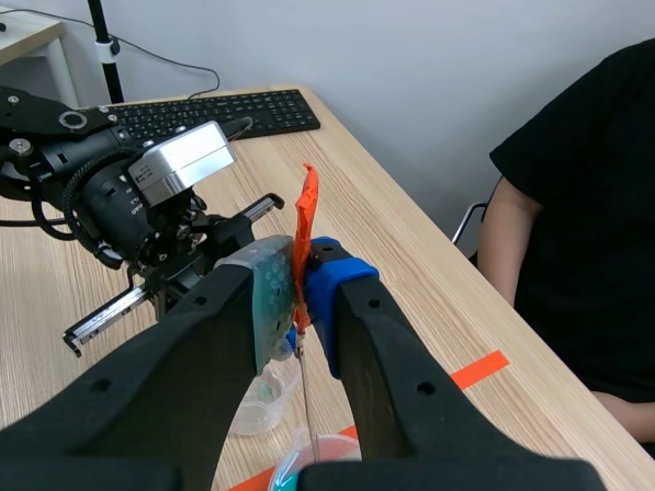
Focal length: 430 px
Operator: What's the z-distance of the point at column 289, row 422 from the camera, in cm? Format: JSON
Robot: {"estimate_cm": 41.9}
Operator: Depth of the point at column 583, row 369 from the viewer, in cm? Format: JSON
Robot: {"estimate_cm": 64.0}
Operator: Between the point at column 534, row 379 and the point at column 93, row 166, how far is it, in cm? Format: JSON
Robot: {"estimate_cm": 48.6}
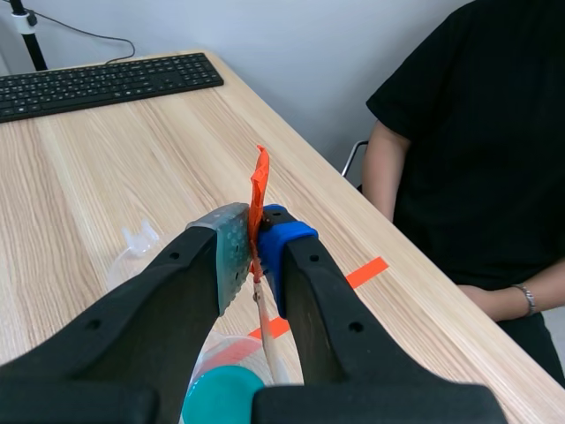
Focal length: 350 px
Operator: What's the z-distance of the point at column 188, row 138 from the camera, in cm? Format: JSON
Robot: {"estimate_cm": 60.8}
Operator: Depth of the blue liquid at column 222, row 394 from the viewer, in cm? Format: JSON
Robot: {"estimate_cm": 33.0}
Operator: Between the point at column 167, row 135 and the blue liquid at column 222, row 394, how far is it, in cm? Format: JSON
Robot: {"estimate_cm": 43.7}
